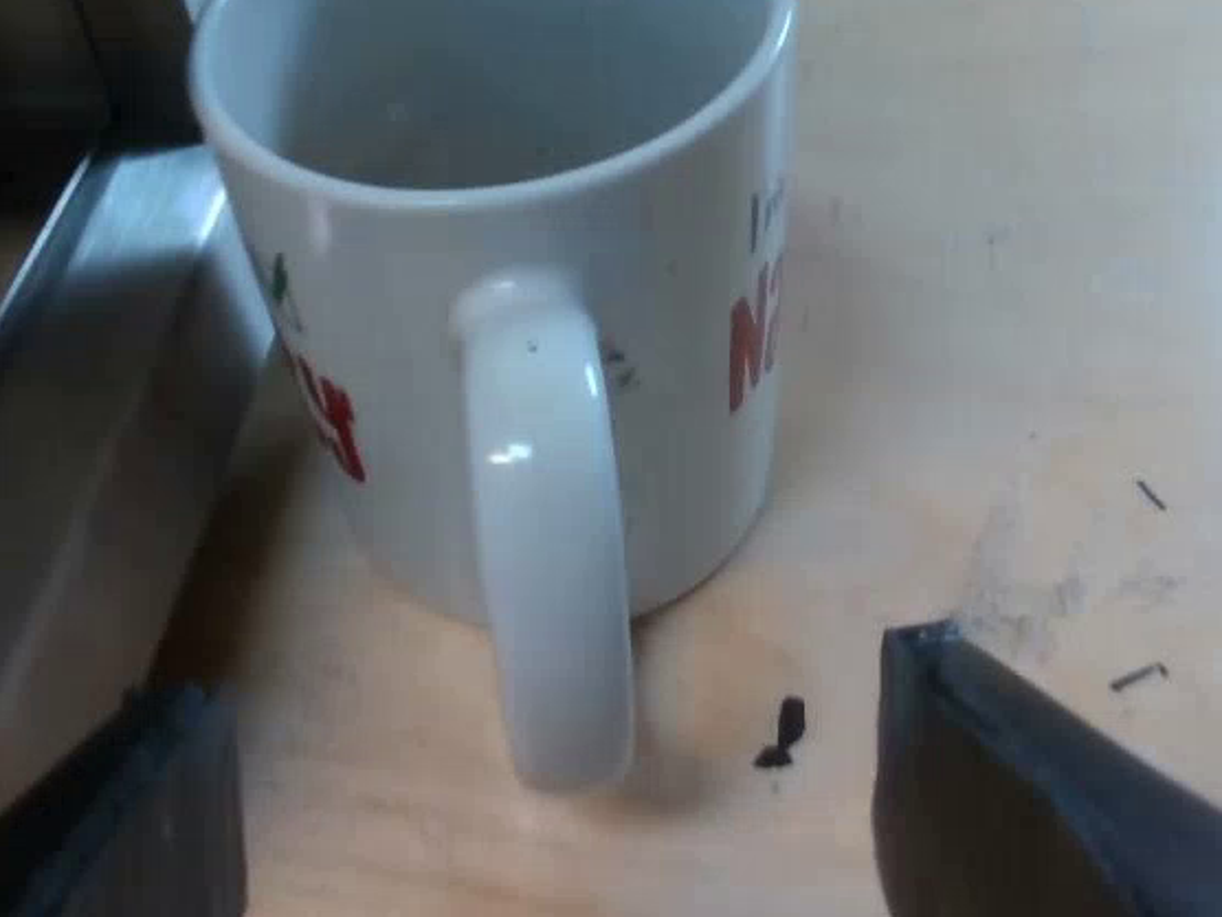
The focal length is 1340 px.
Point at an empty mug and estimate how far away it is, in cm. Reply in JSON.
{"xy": [475, 166], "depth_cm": 23.9}
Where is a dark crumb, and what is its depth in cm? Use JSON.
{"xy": [787, 733], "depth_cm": 21.3}
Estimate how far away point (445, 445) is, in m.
0.193
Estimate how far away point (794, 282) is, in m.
0.278
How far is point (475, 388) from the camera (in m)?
0.158
